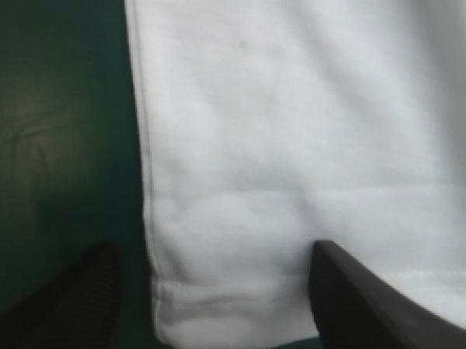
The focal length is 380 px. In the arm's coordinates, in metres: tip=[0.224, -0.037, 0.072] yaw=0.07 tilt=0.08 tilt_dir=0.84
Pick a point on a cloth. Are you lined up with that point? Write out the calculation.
Cloth: at (300, 122)
Going straight down, the gripper lands at: (219, 267)
Offset right in the picture ≈ 0.025 m
Offset up in the picture ≈ 0.044 m
Picture right, in the arm's axes = (cos(yaw), sin(yaw)) = (cos(0.07), sin(0.07)) = (0.998, 0.070)
Picture up, in the arm's axes = (-sin(yaw), cos(yaw)) = (-0.070, 0.998)
Move = offset right × picture right + offset up × picture up = 0.025 × (0.998, 0.070) + 0.044 × (-0.070, 0.998) = (0.022, 0.046) m
Goal = tip + move = (0.224, -0.037) + (0.022, 0.046) = (0.246, 0.009) m
Length of the move = √(0.022² + 0.046²) = 0.051 m
Lined up (within 0.02 m)? 0.051 ≥ 0.02, so no
